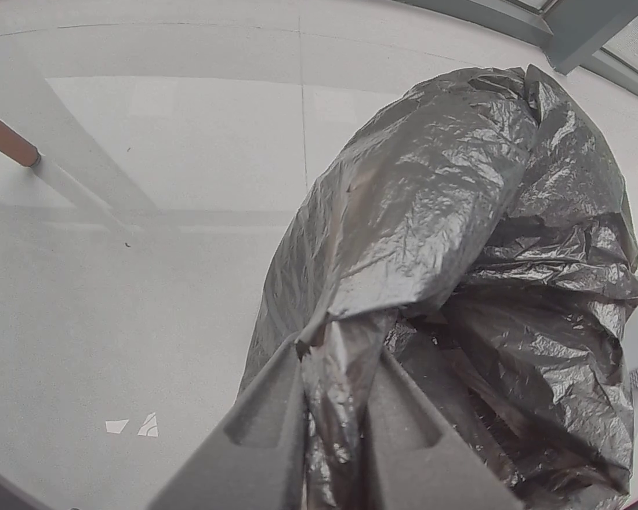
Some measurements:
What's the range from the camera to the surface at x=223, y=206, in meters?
0.323 meters
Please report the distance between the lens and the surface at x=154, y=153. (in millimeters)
311 millimeters
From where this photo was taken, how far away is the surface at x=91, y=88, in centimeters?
29.8 centimeters
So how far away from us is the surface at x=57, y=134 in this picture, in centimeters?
28.2 centimeters
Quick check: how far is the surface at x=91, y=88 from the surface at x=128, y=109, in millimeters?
74 millimeters
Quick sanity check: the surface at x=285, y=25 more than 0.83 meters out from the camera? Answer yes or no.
no
